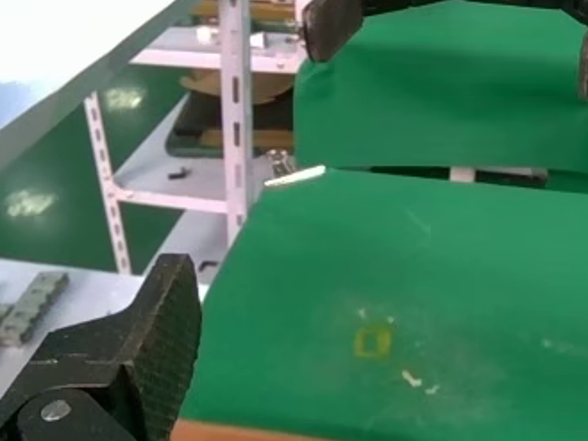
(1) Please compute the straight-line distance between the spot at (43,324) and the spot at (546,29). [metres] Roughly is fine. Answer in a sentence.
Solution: It comes to 1.0 m.
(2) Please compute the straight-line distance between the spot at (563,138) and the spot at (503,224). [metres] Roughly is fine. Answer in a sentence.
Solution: It comes to 0.6 m.
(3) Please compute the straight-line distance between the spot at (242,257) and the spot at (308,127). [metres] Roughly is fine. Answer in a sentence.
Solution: It comes to 0.7 m.
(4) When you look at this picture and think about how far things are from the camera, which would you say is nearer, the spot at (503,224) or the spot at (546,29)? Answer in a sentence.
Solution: The spot at (503,224) is in front.
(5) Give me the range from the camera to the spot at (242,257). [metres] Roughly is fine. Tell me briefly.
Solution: Roughly 0.8 m from the viewpoint.
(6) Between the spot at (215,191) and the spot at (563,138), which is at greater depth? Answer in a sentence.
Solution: The farther one is the spot at (215,191).
